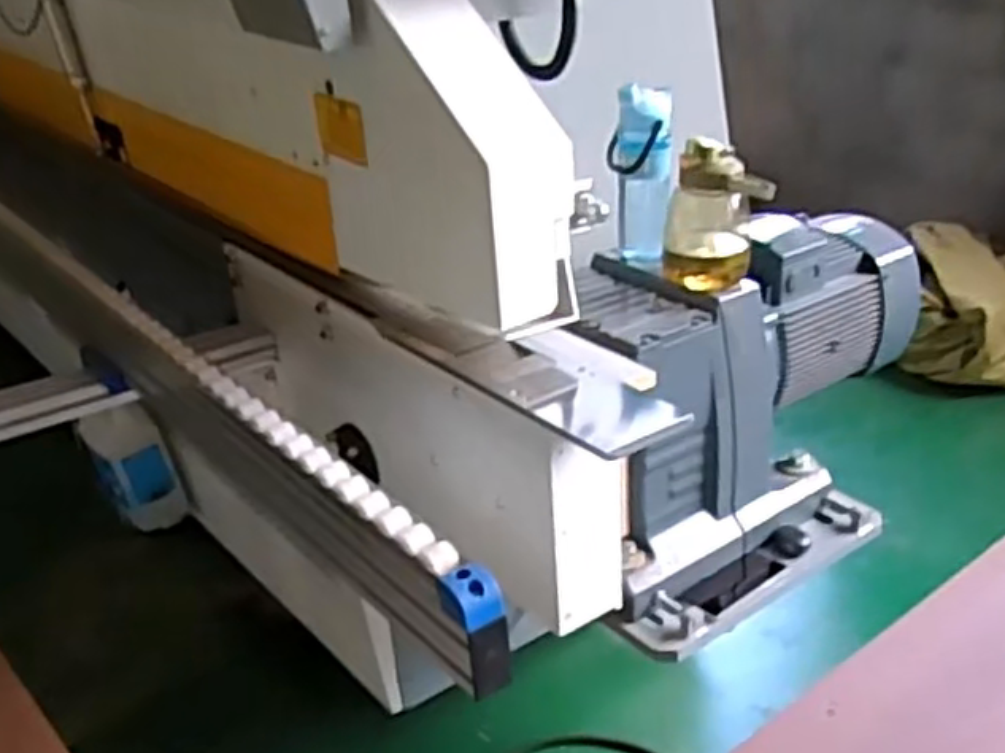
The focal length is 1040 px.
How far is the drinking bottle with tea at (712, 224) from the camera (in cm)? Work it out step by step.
Opposite edges: (730, 148), (681, 287)
Actual span ≈ 19.3 cm
Span in pixels = √((730 − 681)² + (287 − 148)²) = 147 px
Depth = focal length × actual span / span in pixels = 1040 × 19.3 / 147 = 136.5 cm
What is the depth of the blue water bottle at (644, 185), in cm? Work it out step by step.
Opposite edges: (639, 85), (639, 263)
Actual span ≈ 24.2 cm
Span in pixels = 263 − 85 = 178 px
Depth = focal length × actual span / span in pixels = 1040 × 24.2 / 178 = 141.4 cm
